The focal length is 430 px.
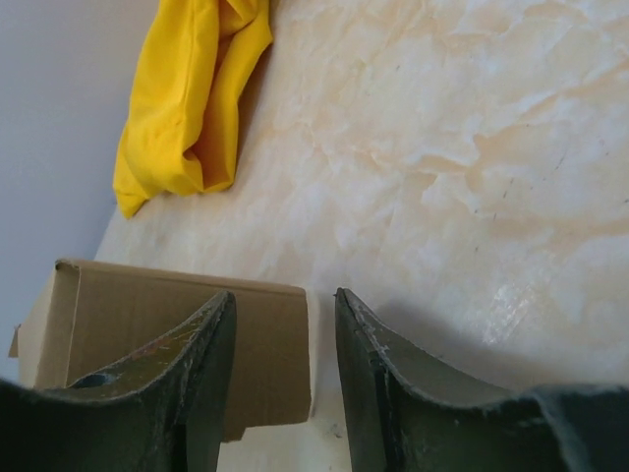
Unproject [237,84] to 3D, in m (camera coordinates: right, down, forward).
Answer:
(-0.052, -0.103, 0.285)

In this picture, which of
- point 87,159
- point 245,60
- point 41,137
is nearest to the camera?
point 245,60

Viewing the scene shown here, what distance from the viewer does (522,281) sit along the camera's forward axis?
4.47 inches

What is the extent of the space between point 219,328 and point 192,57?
0.790 ft

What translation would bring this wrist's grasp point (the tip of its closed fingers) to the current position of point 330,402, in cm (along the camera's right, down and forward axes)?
(1.6, 4.0, 0.8)

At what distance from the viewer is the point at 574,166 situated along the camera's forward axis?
11.1 cm

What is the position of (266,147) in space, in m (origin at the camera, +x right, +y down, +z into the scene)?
(-0.030, -0.055, 0.264)

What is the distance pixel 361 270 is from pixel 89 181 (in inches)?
24.58

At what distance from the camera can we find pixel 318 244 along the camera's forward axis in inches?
7.50

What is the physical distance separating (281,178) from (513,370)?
159 mm

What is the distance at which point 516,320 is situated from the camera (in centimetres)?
11.2

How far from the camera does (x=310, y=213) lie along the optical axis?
0.667 feet

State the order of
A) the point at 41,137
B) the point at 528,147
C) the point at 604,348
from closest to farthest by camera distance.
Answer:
the point at 604,348
the point at 528,147
the point at 41,137

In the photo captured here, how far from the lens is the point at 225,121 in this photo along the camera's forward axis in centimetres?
28.4

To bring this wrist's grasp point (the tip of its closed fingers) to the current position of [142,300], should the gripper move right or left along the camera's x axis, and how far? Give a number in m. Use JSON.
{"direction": "left", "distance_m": 0.045}

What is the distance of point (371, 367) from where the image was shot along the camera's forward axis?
8.3 centimetres

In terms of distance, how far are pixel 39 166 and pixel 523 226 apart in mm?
689

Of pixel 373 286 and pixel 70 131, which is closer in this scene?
pixel 373 286

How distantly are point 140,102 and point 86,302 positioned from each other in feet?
0.923

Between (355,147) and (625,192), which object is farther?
(355,147)

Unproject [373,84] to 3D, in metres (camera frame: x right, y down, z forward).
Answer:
(0.026, -0.068, 0.191)

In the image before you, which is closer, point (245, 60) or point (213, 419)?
point (213, 419)

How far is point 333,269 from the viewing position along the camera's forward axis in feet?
0.580

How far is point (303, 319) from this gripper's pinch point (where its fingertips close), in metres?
0.026

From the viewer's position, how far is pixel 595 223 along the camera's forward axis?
0.340 feet

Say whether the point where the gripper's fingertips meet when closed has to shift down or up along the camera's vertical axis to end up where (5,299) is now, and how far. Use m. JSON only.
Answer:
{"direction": "down", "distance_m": 0.088}
